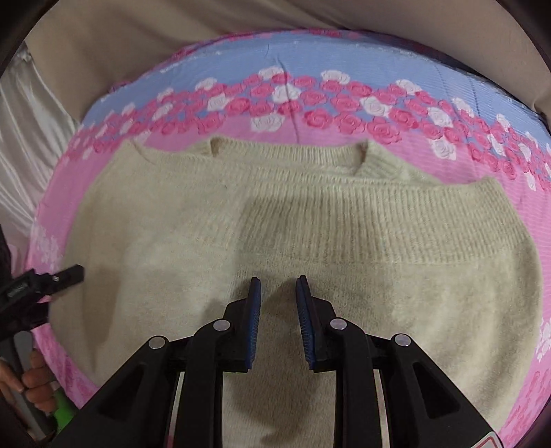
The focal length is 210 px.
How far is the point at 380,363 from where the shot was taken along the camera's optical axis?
6.3 cm

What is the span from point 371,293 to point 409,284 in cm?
2.7

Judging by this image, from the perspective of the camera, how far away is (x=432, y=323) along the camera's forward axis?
0.10 meters

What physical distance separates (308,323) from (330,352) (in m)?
0.02

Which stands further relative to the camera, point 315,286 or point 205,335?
point 315,286

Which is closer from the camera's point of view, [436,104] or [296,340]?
[296,340]

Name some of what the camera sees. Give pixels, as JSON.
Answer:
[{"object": "pink rose-print bedsheet", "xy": [447, 165]}, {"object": "cream fuzzy knit sweater", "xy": [310, 220]}]

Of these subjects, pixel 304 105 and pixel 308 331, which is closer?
pixel 308 331

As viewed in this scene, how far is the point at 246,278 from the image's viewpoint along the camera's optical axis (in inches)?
5.03

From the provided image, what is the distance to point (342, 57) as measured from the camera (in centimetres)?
22.2

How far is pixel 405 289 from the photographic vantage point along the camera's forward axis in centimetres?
10.9

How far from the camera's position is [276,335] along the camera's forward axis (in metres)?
0.11

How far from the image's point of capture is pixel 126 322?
115 millimetres

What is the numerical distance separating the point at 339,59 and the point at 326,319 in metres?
0.32

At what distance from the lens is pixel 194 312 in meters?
0.12

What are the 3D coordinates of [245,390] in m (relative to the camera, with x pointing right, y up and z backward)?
(-0.020, -0.095, -0.097)

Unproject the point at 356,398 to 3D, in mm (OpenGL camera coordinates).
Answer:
(22, -47, -42)

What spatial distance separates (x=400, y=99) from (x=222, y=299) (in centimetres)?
27.5
